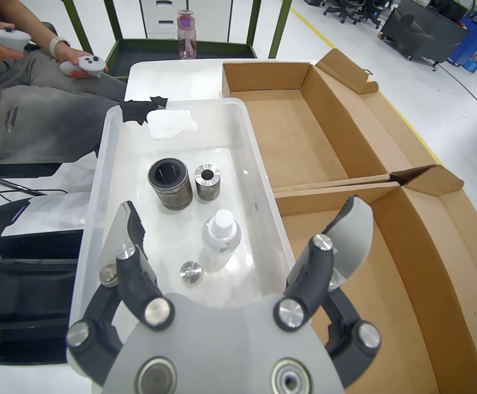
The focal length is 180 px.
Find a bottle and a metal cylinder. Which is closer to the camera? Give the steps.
Bottle: at (221, 231), depth: about 14.7 cm
Metal cylinder: at (168, 175), depth: about 26.5 cm
Depths: 14.7 < 26.5
Answer: bottle
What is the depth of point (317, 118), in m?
0.406
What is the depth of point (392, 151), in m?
0.355
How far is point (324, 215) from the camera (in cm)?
29.6
